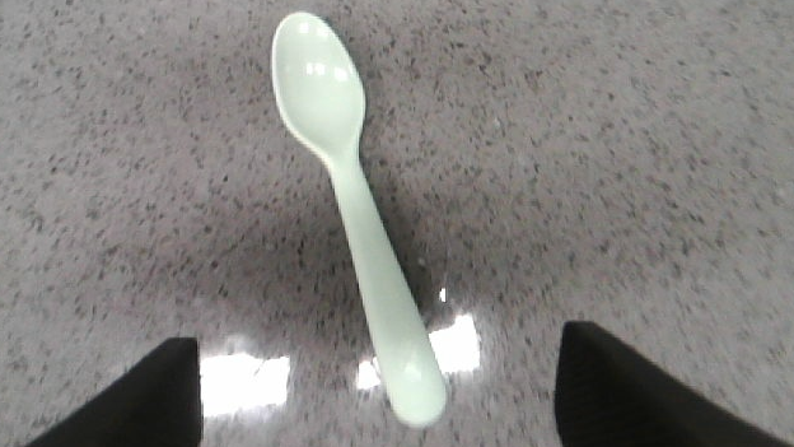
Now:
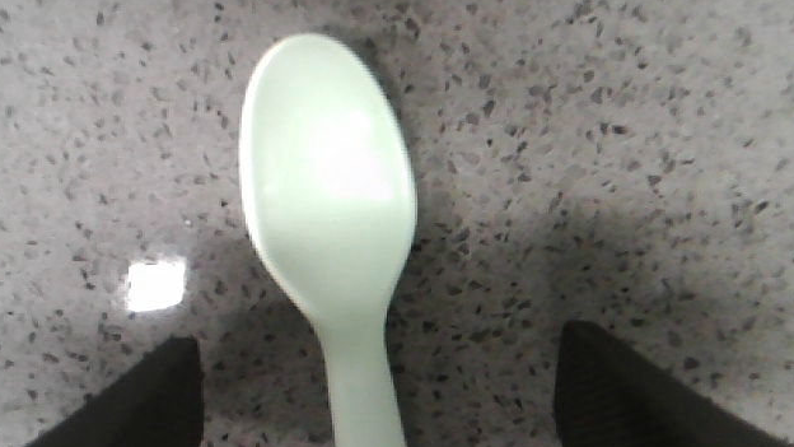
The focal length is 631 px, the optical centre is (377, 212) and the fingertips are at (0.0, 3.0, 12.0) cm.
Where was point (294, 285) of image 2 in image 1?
[301, 131]
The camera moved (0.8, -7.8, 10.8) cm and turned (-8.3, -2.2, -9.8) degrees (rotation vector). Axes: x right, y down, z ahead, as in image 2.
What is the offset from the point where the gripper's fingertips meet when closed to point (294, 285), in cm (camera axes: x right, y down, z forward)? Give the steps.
Same point in image 1: (301, 131)
Lens distortion: small
Corrected for the turn = (301, 131) rotated by (8.3, 2.2, 9.8) degrees = (347, 26)
Disparity in y = 26 - 285 = -259 px
Pixels from centre = 26 - 212 = -186 px
Depth = (focal length * move down - pixels from centre * move ahead) / disparity = (631 * (-7.8) - (-186) * 10.8) / (-259) = (-4921.8 - (-2008.8)) / (-259) = -2913 / (-259) = 11.2 cm
Right of the camera = (x - centre x) * depth / focal length = (294 - 377) * 11.2 / 631 = -1.5 cm
Down from the camera = (y - centre y) * depth / focal length = (285 - 212) * 11.2 / 631 = 1.3 cm
Offset = (right, down, depth) - fingertips = (-1.5, 1.3, 11.2) - (0.0, 3.0, 12.0) = (-1.5, -1.7, -0.8) cm
Between the fingers? no
